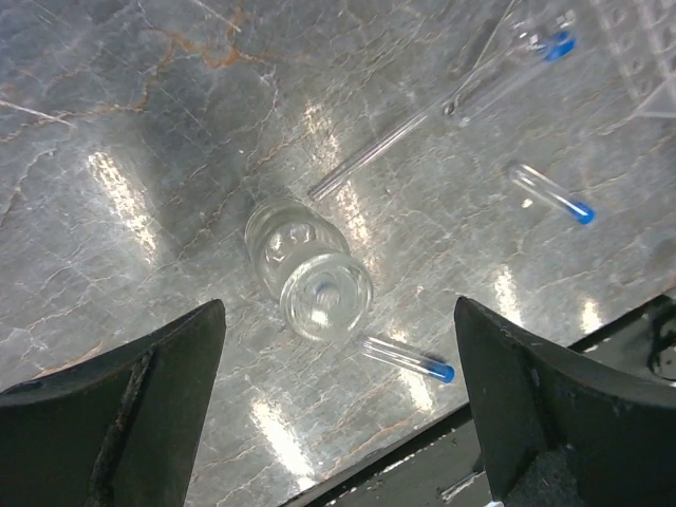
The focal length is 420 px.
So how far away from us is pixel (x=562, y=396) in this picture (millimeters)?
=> It's 76 mm away.
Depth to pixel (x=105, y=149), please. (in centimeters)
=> Maybe 19.6 cm.
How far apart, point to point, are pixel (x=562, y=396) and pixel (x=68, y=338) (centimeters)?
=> I'd say 23.9 cm.
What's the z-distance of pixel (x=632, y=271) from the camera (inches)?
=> It's 14.1 in away.
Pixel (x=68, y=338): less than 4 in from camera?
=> Nope
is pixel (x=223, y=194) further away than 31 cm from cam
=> Nope
